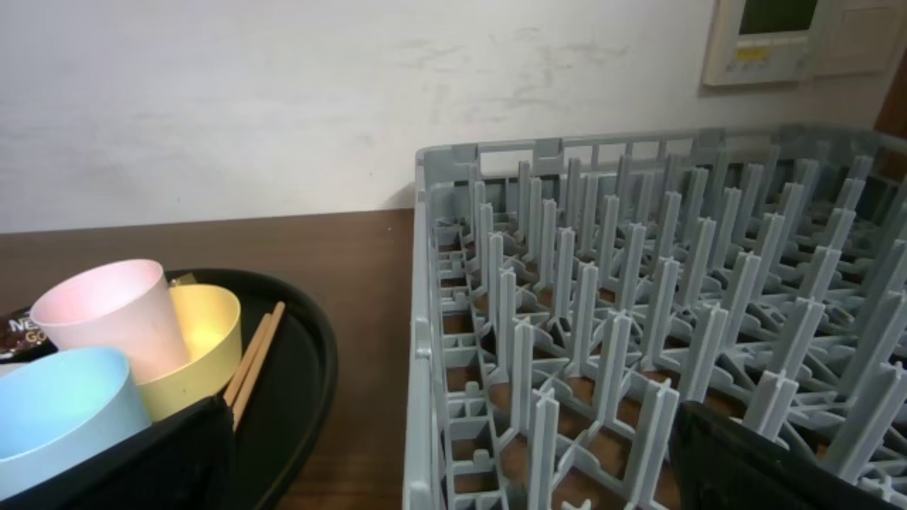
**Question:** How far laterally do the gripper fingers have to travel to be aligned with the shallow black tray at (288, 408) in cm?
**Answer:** 11.3 centimeters left

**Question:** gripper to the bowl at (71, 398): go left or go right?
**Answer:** Left

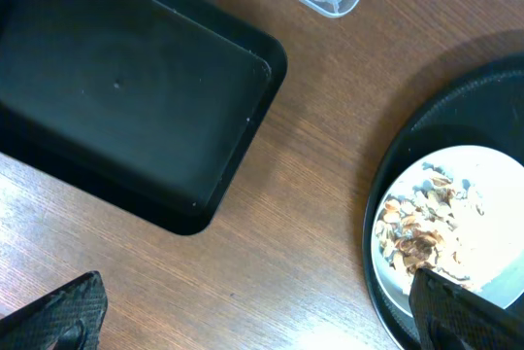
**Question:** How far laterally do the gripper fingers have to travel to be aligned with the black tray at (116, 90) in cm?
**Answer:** 13.8 centimeters left

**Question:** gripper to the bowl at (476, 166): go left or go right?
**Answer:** Right

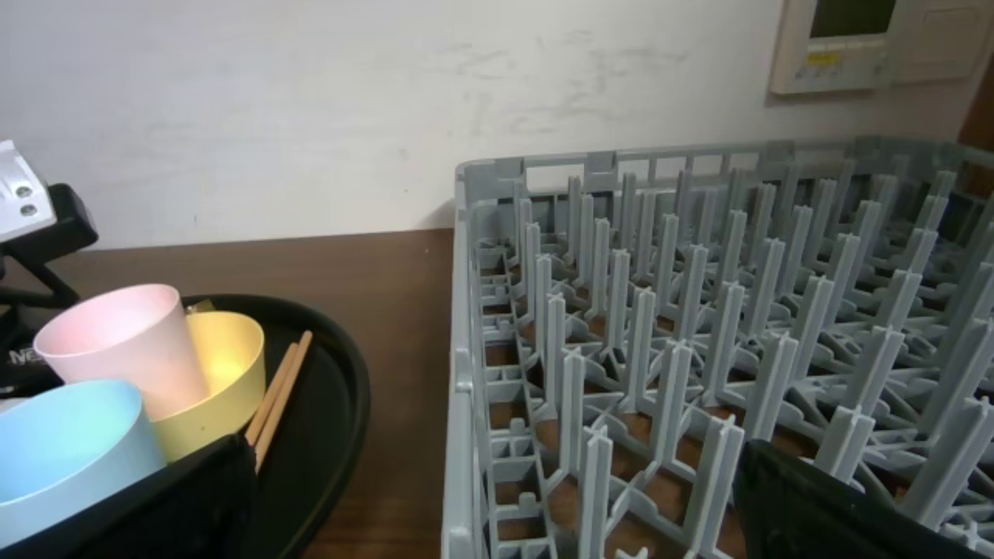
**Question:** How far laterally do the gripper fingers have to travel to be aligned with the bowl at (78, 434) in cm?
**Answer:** 21.3 centimeters left

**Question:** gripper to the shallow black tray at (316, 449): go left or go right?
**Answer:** Left

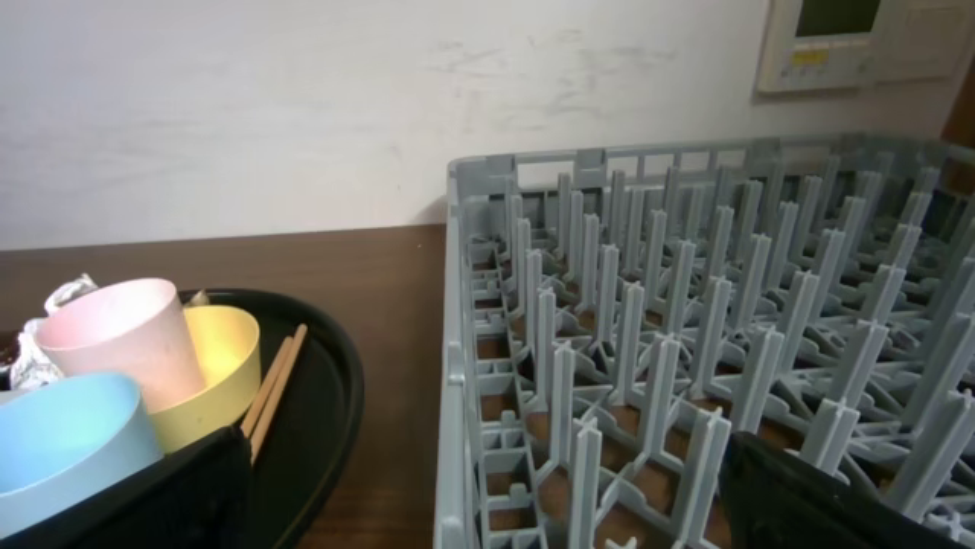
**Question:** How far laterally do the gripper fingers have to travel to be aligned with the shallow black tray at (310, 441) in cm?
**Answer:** 11.3 centimeters left

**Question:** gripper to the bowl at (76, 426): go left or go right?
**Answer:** Left

